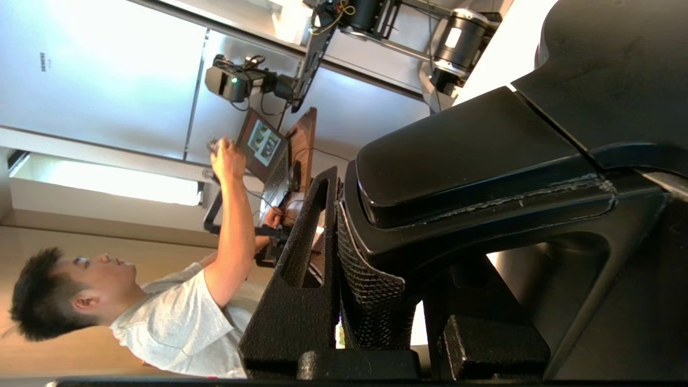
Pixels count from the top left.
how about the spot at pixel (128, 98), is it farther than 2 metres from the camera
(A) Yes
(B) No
B
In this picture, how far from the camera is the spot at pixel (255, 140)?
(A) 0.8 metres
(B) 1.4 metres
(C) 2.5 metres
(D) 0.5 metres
B
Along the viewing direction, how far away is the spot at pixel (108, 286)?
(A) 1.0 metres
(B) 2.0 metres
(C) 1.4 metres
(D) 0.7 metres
A
